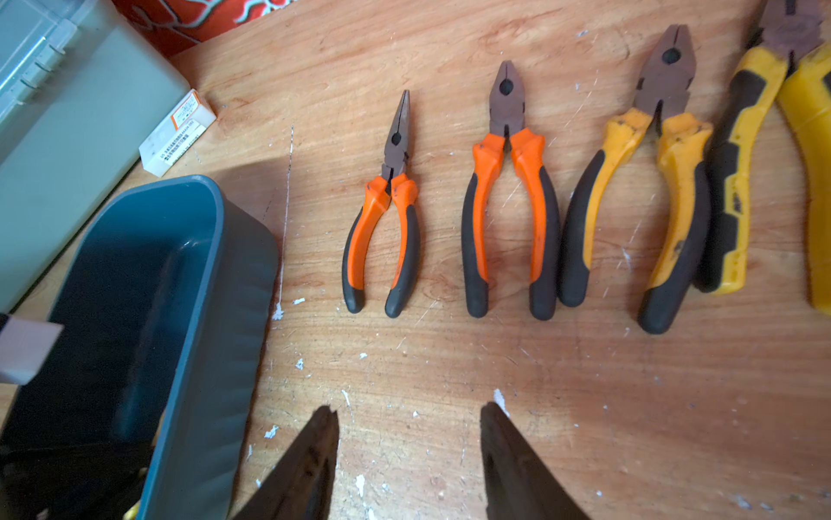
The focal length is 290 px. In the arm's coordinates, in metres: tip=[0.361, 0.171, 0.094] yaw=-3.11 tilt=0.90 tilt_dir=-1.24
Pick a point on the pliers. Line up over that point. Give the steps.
Pliers: at (662, 96)
Where the gripper would land: (458, 404)
Gap right in the picture ≈ 0.129 m
Gap up in the picture ≈ 0.150 m
Picture right, in the arm's axes = (cos(yaw), sin(yaw)) = (cos(-3.11), sin(-3.11)) = (-1.000, -0.032)
Picture up, in the arm's axes = (-sin(yaw), cos(yaw)) = (0.032, -1.000)
Move = gap right * picture right + gap up * picture up = 0.129 * (-1.000, -0.032) + 0.150 * (0.032, -1.000) = (-0.124, -0.154) m
Goal = tip + move = (0.361, 0.171) + (-0.124, -0.154) = (0.237, 0.017) m
Length of the move = sqrt((-0.124)^2 + (-0.154)^2) = 0.198 m
Lined up to begin with (within 0.02 m)? 0.198 >= 0.02, so no
